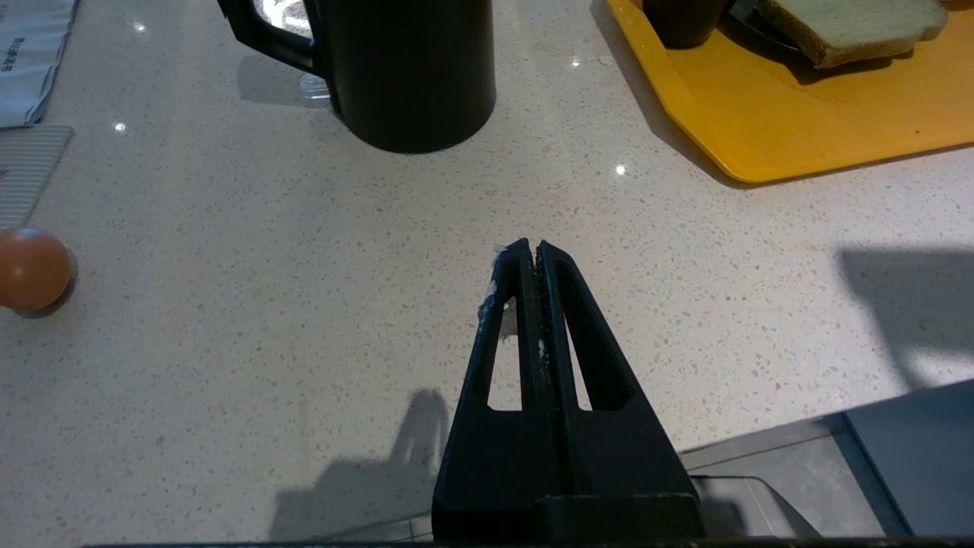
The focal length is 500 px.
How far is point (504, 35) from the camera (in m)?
0.46
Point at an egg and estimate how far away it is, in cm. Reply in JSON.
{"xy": [31, 268], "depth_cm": 30.5}
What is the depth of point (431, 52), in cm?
32.4
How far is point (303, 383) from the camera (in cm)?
30.5
